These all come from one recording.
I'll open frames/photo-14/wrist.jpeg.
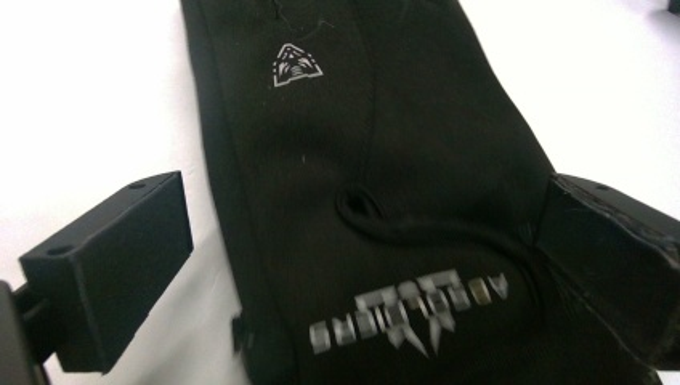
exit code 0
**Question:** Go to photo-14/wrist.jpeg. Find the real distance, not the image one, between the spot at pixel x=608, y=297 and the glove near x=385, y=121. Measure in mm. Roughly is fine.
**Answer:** 69 mm

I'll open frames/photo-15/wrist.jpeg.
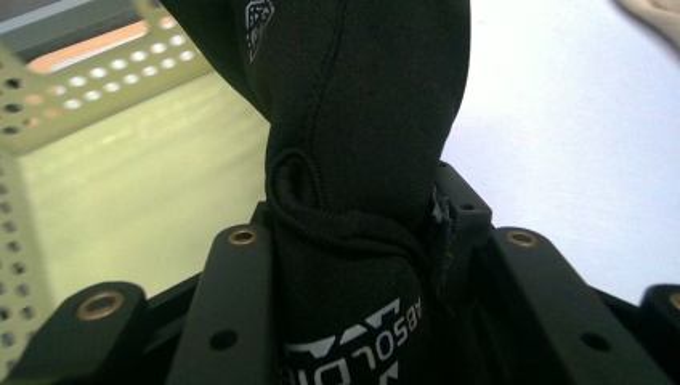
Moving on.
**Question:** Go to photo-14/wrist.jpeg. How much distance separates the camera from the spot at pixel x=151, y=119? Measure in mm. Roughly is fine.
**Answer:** 124 mm

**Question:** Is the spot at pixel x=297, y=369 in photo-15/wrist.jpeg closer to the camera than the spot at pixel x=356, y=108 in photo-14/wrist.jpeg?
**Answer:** yes

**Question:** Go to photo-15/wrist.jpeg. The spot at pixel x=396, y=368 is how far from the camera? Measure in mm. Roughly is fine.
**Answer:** 77 mm

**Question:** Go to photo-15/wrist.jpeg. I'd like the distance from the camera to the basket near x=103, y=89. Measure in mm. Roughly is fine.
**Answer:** 252 mm

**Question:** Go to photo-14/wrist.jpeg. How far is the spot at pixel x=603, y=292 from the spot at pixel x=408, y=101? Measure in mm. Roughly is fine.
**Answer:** 73 mm

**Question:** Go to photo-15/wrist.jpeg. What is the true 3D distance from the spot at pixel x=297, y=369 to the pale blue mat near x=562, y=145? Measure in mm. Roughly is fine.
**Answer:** 276 mm

